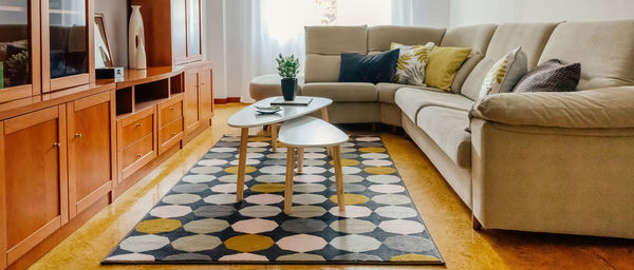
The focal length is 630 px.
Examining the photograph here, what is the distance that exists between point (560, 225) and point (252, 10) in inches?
201

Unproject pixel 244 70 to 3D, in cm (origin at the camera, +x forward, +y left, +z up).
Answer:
(697, 81, 72)

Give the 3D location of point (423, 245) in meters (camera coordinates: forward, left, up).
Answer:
(2.34, -0.40, -0.41)

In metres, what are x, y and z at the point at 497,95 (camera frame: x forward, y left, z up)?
(2.30, -0.66, 0.15)

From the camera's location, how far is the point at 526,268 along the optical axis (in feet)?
6.96

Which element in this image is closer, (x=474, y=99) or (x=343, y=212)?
(x=343, y=212)

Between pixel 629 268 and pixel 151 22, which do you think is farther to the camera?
pixel 151 22

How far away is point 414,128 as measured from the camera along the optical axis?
416 cm

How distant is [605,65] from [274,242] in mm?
1683

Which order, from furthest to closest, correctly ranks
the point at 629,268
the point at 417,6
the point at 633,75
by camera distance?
the point at 417,6 > the point at 633,75 > the point at 629,268

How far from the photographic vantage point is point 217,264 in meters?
2.14

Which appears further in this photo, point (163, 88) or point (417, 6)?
point (417, 6)

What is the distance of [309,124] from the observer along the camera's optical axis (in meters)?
3.13

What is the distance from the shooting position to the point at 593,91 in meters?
2.39

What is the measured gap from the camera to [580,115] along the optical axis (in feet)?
7.25

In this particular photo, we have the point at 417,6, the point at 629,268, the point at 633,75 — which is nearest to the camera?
the point at 629,268

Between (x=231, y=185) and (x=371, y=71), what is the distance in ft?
7.25

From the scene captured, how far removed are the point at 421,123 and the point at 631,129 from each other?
4.76ft

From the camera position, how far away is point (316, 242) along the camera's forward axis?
7.76ft

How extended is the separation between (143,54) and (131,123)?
122 centimetres

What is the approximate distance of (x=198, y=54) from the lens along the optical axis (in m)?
5.42

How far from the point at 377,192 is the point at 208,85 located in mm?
2537

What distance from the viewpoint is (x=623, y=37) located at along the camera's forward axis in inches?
109
